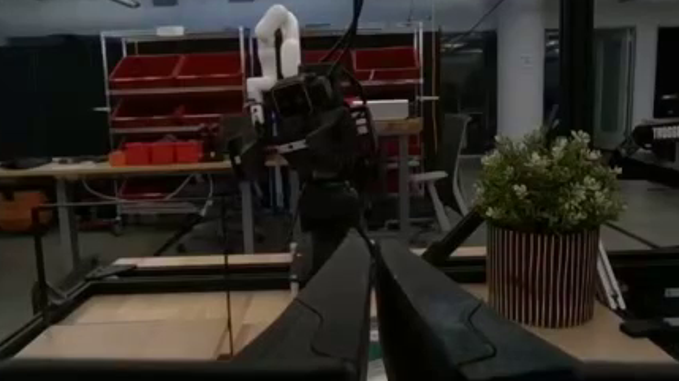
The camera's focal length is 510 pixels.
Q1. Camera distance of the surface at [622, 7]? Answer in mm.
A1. About 4189 mm.

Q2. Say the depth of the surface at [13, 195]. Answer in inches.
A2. It's 128.6 in away.

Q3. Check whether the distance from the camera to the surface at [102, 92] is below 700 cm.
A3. Yes

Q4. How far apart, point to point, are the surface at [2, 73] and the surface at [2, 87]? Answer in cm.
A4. Approximately 9.3 cm.

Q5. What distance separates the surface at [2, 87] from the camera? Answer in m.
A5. Maybe 3.213 m.

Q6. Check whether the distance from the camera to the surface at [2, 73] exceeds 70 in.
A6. Yes

